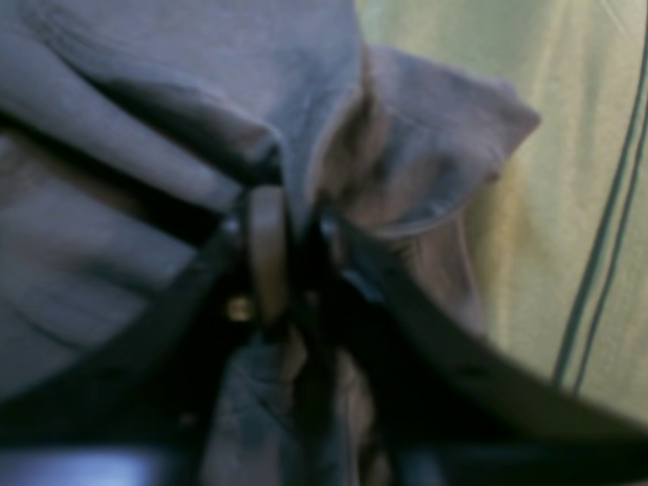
From the lens, the spot at pixel [493, 186] is about 16.6 cm away.
The spot at pixel [538, 133] is at a depth of 17.2 cm.
The camera is separated from the spot at pixel [368, 188] by 12.7 cm.
The estimated depth of the spot at pixel [359, 138] from the camera is 12.7 cm.
Between the spot at pixel [636, 364] and the spot at pixel [437, 169], the object deeper in the scene is the spot at pixel [636, 364].
The camera depth at the spot at pixel [128, 206] is 13.6 cm.
Measured point to point, the spot at pixel [368, 188] and the spot at pixel [493, 186] are 7.1 cm apart.
In the real scene, the spot at pixel [359, 138] and the spot at pixel [636, 364] are separated by 14.7 cm, point to point.
